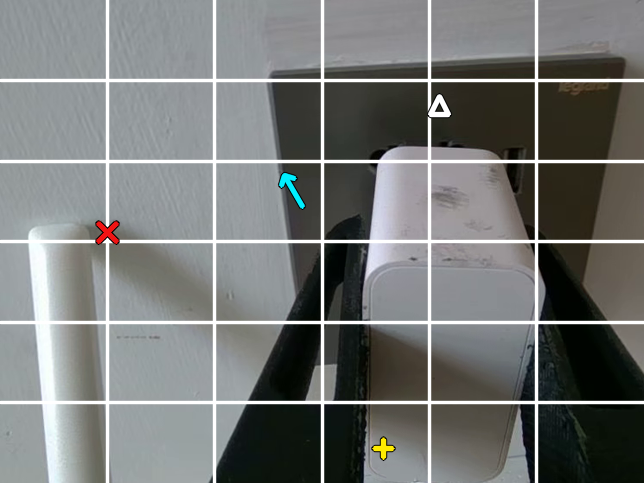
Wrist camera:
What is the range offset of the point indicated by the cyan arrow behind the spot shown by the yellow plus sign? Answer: 33 millimeters more distance.
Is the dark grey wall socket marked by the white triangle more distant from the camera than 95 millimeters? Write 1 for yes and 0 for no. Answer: 1
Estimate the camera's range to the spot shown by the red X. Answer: The depth is 162 millimeters.
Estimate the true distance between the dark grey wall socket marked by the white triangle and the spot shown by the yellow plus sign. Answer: Estimated: 81 millimeters.
